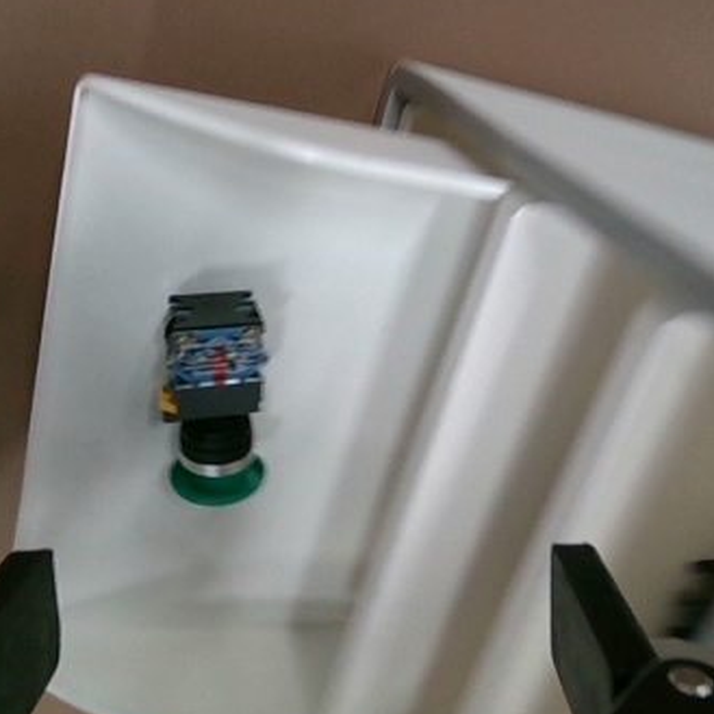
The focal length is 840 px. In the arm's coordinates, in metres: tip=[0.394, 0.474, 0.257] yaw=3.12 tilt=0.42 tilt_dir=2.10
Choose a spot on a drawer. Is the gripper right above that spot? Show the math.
Drawer: pixel (92, 296)
Spot straight below the gripper: (219, 214)
Error right in the picture ≈ -0.049 m
Error up in the picture ≈ -0.023 m
Picture right, in the arm's axes = (cos(yaw), sin(yaw)) = (cos(3.12), sin(3.12)) = (-1.000, 0.022)
Picture up, in the arm's axes = (-sin(yaw), cos(yaw)) = (-0.022, -1.000)
Move = error right * picture right + error up * picture up = -0.049 * (-1.000, 0.022) + (-0.023) * (-0.022, -1.000) = (0.050, 0.022) m
New position = tip + move = (0.394, 0.474) + (0.050, 0.022) = (0.444, 0.496) m
Distance to move = sqrt(0.050^2 + 0.022^2) = 0.055 m
Lined up (within 0.02 m)? 0.055 >= 0.02, so no
